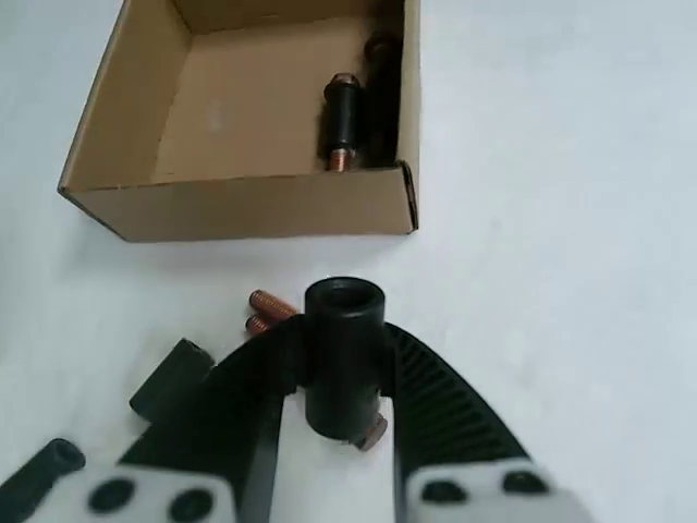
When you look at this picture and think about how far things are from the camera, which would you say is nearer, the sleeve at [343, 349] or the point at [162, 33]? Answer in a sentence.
Measured from the camera, the closer of the sleeve at [343, 349] and the point at [162, 33] is the sleeve at [343, 349].
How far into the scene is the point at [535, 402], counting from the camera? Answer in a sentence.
In camera coordinates, the point at [535, 402] has a depth of 19 centimeters.
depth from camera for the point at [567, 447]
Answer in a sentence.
The point at [567, 447] appears at a camera distance of 18 centimeters.
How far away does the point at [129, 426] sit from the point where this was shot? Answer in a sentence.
Relative to the camera, the point at [129, 426] sits at a depth of 21 centimeters.
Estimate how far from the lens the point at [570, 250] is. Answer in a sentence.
The z-distance from the camera to the point at [570, 250] is 21 centimeters.
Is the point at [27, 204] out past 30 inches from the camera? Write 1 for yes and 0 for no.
0
